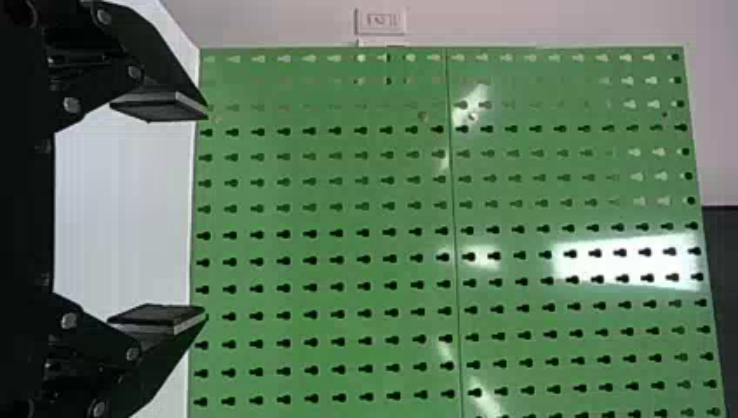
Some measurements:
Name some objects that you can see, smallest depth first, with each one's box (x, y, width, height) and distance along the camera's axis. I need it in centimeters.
- green metal pegboard: [190, 49, 534, 369]; 74.5 cm
- white wall outlet: [355, 9, 52, 26]; 91.9 cm

